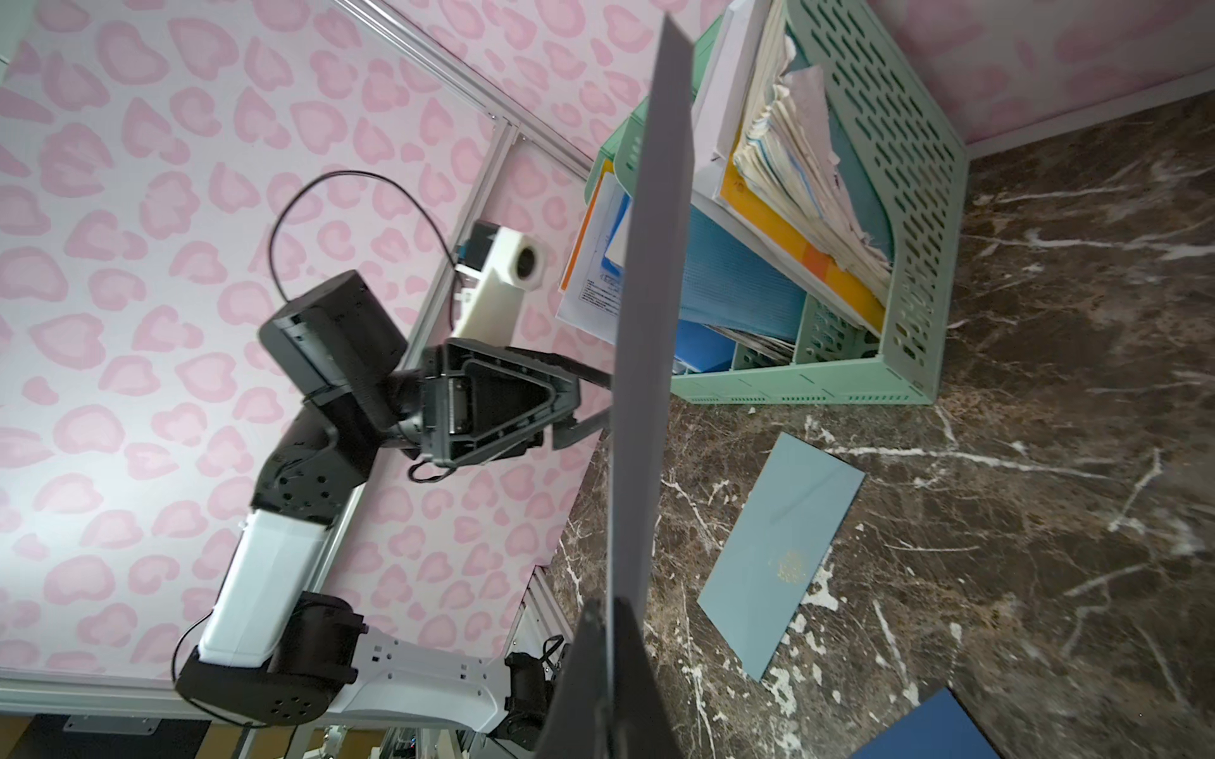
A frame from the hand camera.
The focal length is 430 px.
Operator: Can the hand, opened 0.07 m, get around the paper @ (803,491)? Yes or no?
Robot: no
Operator: What size is the paper @ (803,491) along its longest edge?
Robot: 0.221 m
Operator: Tell me the distance from the viewpoint to the paper @ (803,491).
Robot: 0.454 m
